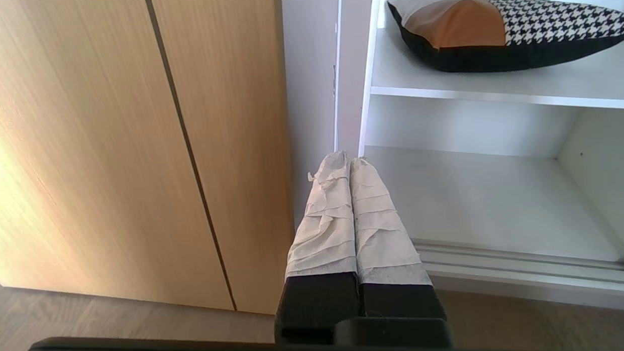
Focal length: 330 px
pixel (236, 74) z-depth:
43.8 cm
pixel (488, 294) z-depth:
91.6 cm
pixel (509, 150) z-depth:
129.3 cm
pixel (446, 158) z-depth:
129.5 cm
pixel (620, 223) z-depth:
93.9 cm
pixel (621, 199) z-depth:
94.4 cm
